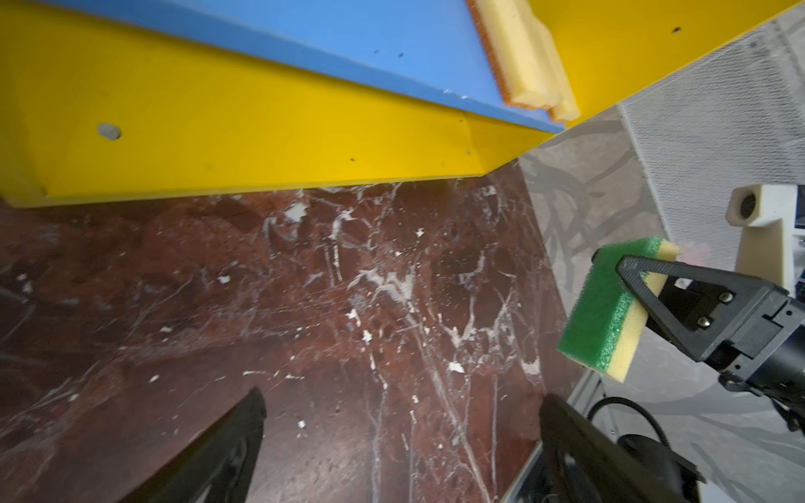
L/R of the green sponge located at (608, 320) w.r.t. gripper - Right
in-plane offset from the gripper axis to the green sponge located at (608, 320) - Right by 17.6 centimeters, down by 6.8 centimeters
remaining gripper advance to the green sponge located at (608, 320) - 12.4 centimeters
